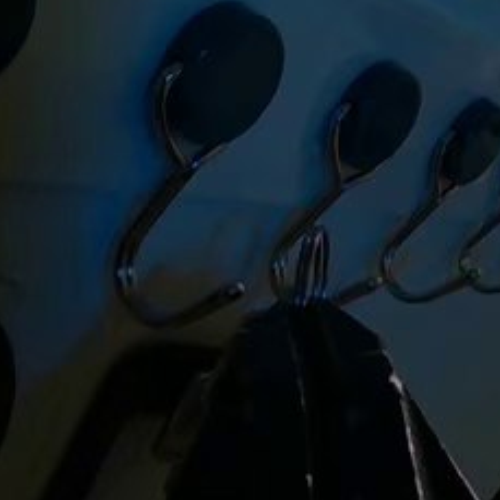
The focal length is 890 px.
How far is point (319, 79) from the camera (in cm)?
11.8
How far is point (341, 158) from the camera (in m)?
0.132
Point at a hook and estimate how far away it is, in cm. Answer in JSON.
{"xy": [374, 116], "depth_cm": 13.0}
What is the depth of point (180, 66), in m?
0.099
